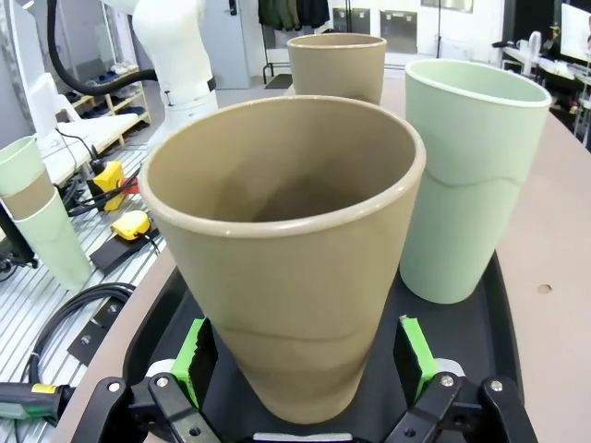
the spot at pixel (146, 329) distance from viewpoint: 221 millimetres
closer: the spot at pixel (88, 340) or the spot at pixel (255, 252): the spot at pixel (255, 252)
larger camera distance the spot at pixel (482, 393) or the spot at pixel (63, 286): the spot at pixel (63, 286)
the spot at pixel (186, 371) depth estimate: 101 millimetres
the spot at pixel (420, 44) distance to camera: 3241 millimetres
